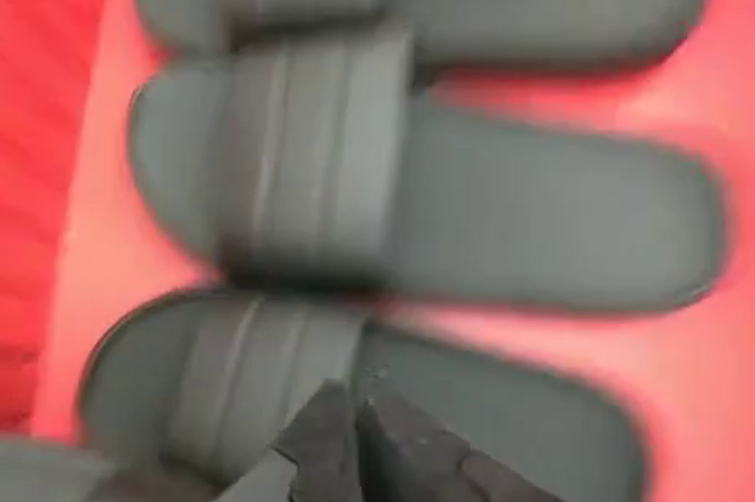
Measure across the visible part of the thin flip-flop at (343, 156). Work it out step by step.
Physical size ≈ 28.4 cm
Opposite edges: (130, 136), (720, 193)
Size in the image = √((720 − 130)² + (193 − 136)²) = 593 px
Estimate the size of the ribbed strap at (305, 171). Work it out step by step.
Physical size ≈ 10.8 cm
Opposite edges: (293, 278), (322, 37)
Size in the image = √((322 − 293)² + (278 − 37)²) = 243 px
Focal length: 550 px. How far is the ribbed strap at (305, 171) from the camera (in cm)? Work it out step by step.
Distance = focal length × physical size ÷ size in the image = 550 × 10.8 ÷ 243 = 24.4 cm
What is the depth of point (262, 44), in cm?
25.9
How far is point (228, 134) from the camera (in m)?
0.26
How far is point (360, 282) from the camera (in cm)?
25.1
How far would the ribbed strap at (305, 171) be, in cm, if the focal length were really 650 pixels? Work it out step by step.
Distance = focal length × physical size ÷ size in the image = 650 × 10.8 ÷ 243 = 28.9 cm
